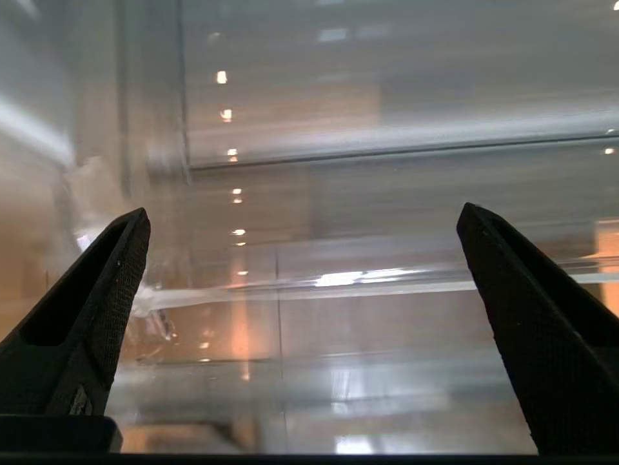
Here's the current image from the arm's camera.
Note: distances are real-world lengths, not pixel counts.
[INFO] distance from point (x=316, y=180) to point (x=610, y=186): 202 mm
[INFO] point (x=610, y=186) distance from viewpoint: 302 mm
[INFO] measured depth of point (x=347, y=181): 298 mm
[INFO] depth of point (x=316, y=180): 297 mm
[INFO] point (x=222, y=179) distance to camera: 277 mm
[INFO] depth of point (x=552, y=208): 300 mm
